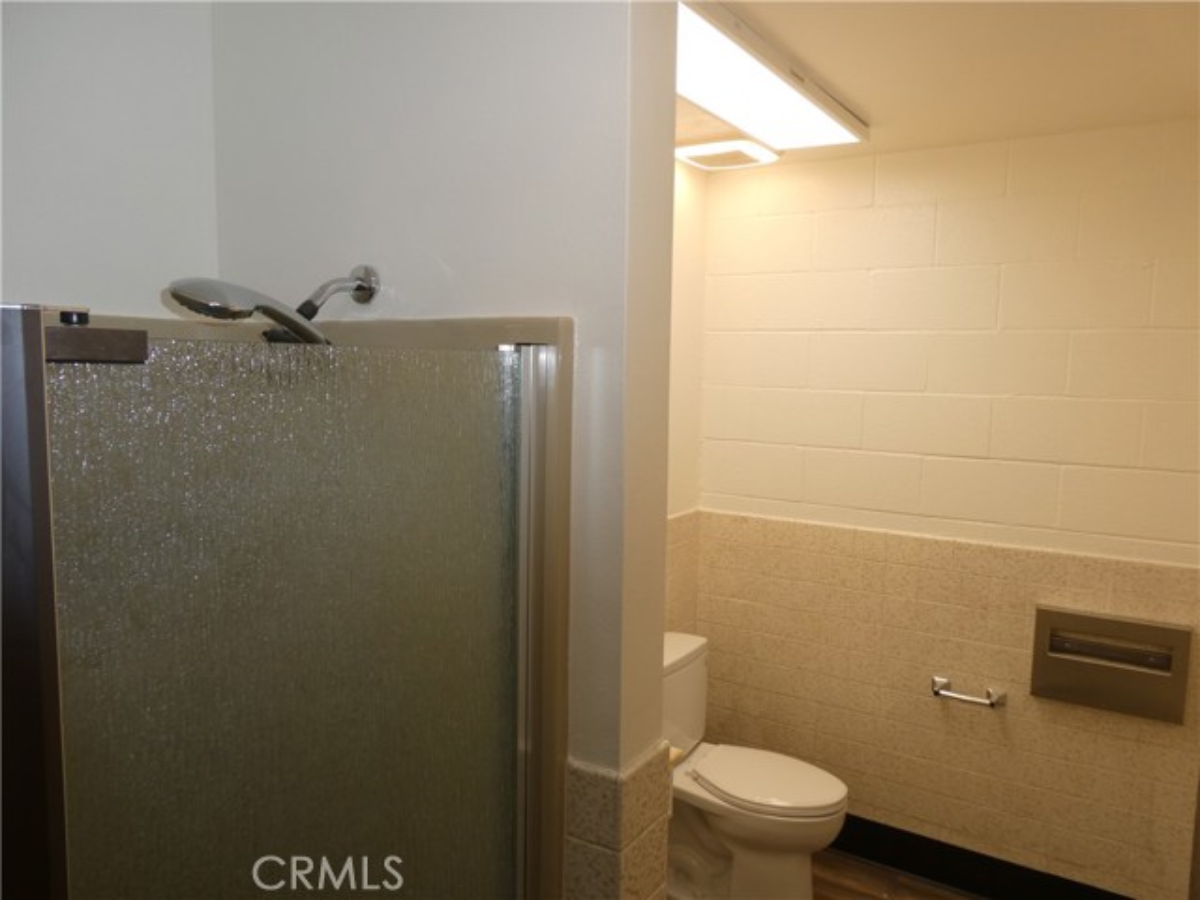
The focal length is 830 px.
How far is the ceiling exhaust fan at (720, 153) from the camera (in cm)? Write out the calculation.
Endpoints: (678, 160), (773, 150)
True size ≈ 31.4 cm
Size in pixels = √((773 - 678)² + (160 - 150)²) = 96 px
Depth = focal length · true size / size in pixels = 830 · 31.4 / 96 = 271.5 cm
